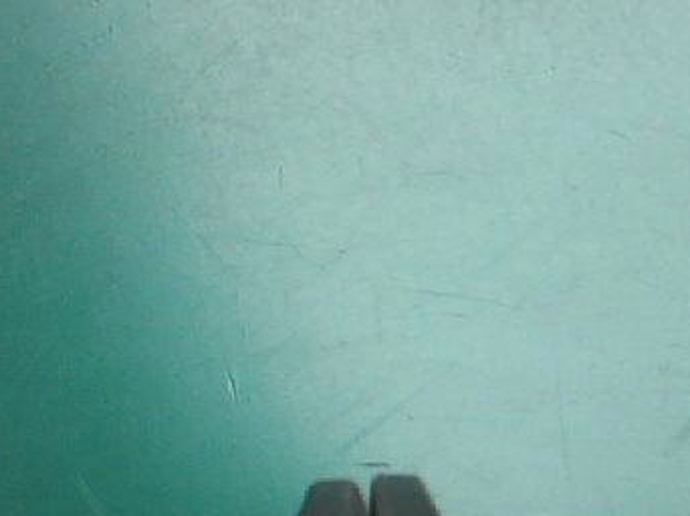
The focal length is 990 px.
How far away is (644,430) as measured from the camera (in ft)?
1.016

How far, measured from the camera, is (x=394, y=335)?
1.036 ft

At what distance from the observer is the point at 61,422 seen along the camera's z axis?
1.007 ft

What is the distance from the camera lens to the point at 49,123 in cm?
33.1

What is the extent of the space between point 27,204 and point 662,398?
211mm

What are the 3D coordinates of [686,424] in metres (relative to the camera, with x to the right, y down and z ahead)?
(0.107, 0.052, 0.310)

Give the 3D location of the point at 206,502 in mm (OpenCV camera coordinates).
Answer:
(-42, 75, 302)

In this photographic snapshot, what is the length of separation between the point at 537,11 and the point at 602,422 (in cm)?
14.1

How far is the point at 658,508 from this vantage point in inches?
11.96

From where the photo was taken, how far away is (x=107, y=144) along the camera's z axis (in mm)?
329

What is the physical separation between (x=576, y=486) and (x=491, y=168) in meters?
0.106

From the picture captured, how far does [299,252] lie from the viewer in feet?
1.056

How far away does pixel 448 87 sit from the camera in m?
0.337

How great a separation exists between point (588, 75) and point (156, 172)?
14.8 cm

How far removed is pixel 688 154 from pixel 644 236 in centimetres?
3.3

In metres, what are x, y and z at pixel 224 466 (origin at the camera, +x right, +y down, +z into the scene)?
(-0.037, 0.064, 0.304)

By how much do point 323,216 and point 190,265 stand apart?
1.80 inches

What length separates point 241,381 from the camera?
31.1cm
